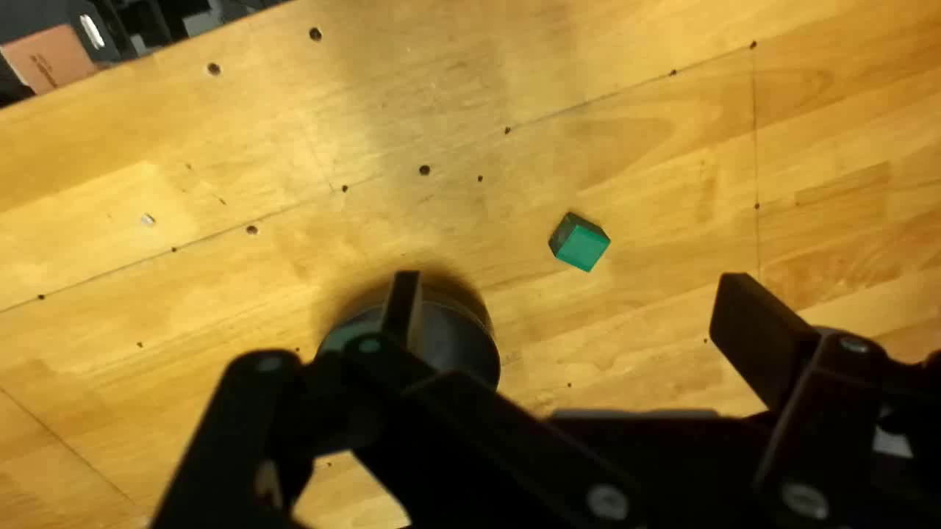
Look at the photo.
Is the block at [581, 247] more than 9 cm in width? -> Nope.
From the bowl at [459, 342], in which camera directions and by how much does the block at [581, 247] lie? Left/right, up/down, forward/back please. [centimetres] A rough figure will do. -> 11 cm to the right, 9 cm up, 0 cm forward.
